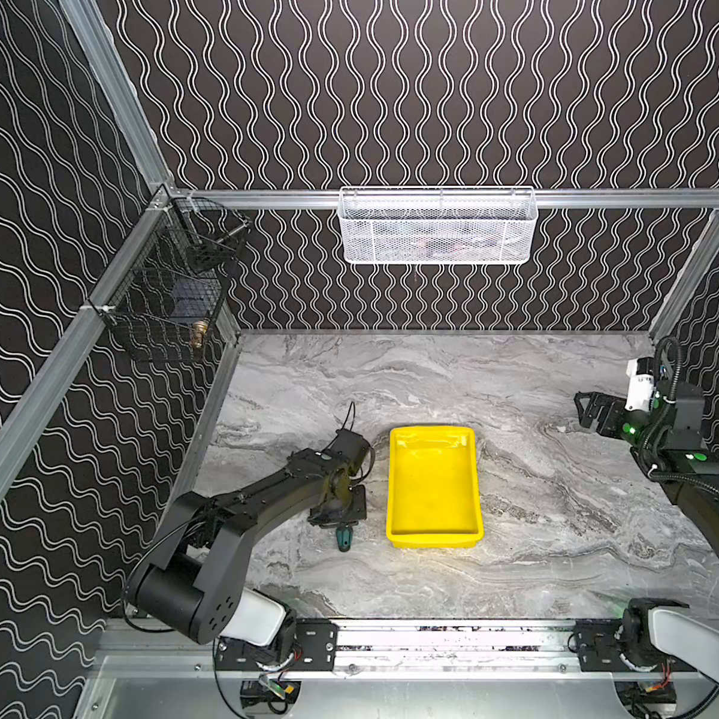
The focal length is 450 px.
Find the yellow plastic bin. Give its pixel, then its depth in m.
(435, 494), 0.927 m
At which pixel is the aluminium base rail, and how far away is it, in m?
(368, 649), 0.771 m
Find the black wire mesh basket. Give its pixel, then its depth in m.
(173, 293), 0.925 m
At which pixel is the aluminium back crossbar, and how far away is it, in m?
(181, 200), 0.931 m
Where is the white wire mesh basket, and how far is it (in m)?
(403, 226), 0.614 m
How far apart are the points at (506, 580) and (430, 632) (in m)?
0.166
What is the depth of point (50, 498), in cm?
64.9
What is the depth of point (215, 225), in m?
1.019
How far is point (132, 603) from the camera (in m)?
0.452
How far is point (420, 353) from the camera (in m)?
1.184
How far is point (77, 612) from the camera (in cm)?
71.5
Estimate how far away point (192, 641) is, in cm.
43.4
